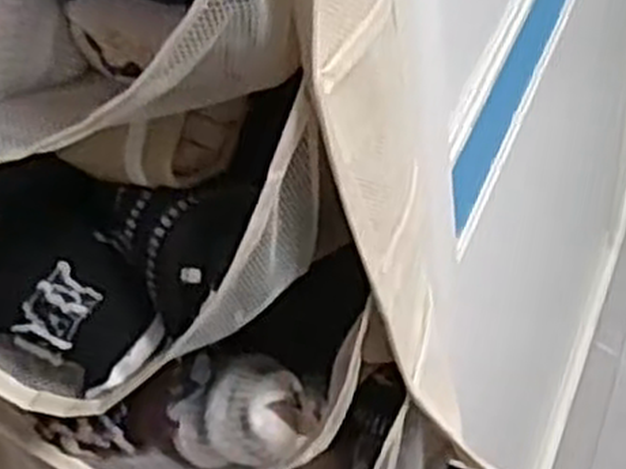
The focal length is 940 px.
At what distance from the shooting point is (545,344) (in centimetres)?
142.6

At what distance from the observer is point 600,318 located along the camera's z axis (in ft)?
5.29

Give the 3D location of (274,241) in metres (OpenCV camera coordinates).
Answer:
(-0.011, 0.002, 0.338)

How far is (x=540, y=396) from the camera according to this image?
1.44m

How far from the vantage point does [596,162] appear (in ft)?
4.58

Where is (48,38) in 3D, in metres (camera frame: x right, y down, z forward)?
(-0.085, -0.065, 0.331)

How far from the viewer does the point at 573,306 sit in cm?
148.0

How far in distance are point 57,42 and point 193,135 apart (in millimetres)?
53

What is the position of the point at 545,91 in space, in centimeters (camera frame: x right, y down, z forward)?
(33.2, -20.2, 129.6)

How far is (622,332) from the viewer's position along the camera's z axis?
62.67 inches

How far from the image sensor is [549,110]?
1.30 meters

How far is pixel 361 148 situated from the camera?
1.055 feet

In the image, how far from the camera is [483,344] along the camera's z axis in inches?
53.18
